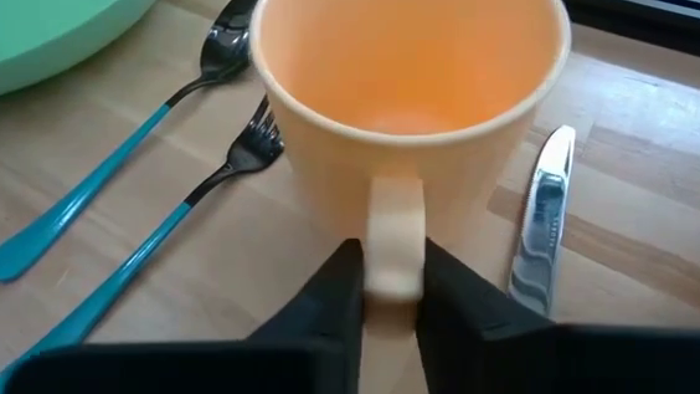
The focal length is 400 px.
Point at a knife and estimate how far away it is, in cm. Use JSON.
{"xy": [541, 219], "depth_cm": 16.7}
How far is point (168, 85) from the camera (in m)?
0.235
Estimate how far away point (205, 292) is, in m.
0.166
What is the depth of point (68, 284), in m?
0.175
